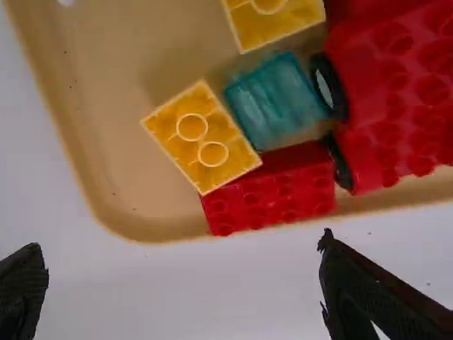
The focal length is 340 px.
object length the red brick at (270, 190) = 63 millimeters
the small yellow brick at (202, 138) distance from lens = 147 millimeters
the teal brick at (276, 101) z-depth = 146 millimeters
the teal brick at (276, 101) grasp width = 34 millimeters
